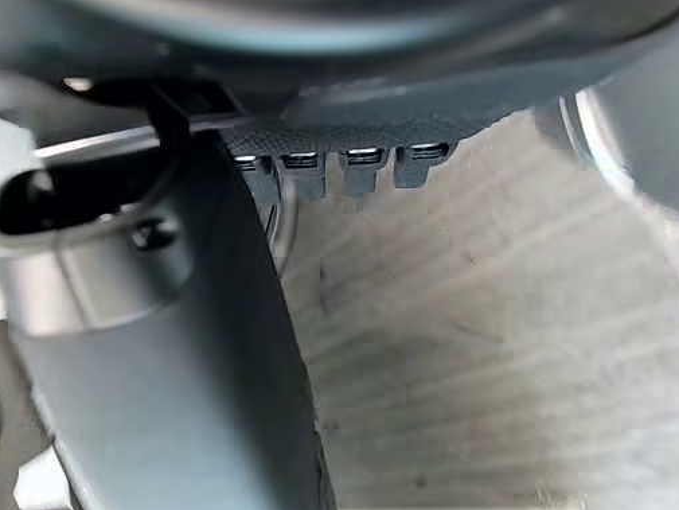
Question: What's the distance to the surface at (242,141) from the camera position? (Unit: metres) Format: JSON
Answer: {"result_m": 0.079}

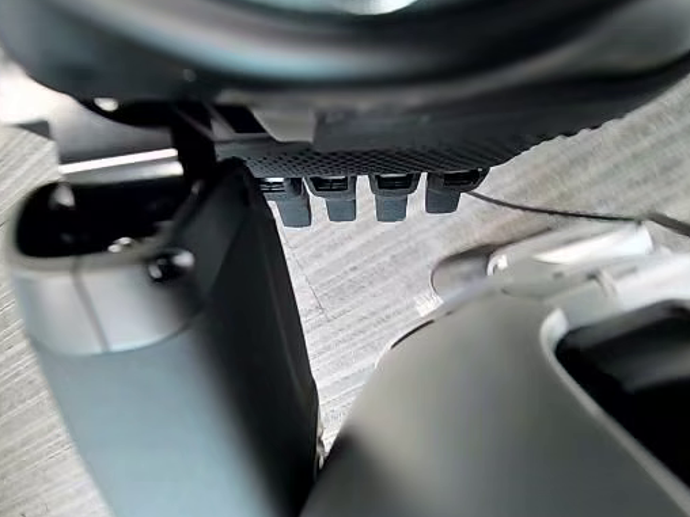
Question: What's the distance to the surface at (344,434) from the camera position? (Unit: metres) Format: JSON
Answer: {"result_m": 0.092}

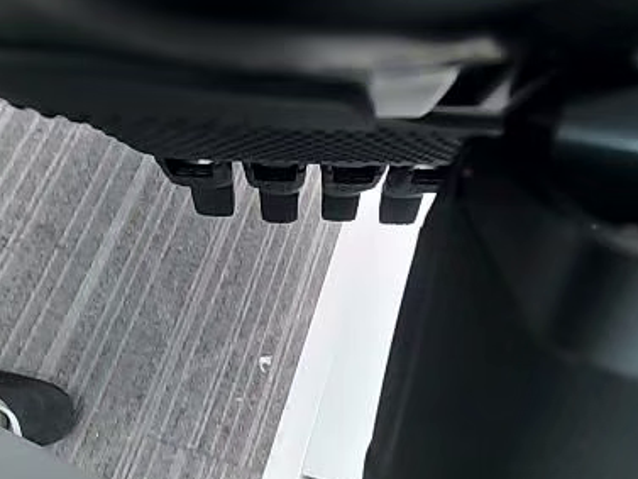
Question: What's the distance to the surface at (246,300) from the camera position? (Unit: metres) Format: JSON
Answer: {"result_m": 0.647}

